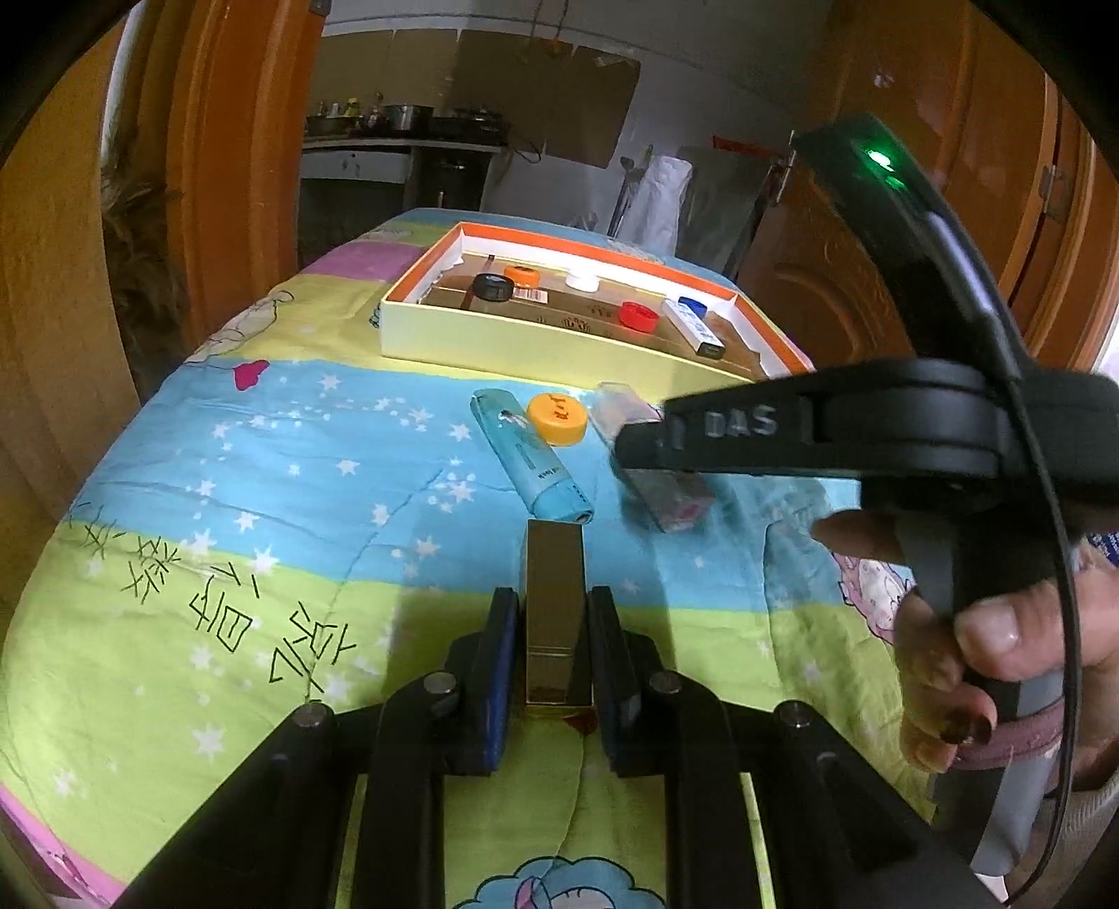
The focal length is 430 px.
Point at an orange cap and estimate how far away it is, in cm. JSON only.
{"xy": [557, 414], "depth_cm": 19.8}
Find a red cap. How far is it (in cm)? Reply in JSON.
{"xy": [635, 317], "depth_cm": 29.8}
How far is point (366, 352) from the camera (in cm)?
21.7
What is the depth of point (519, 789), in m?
0.096
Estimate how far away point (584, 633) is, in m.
0.107
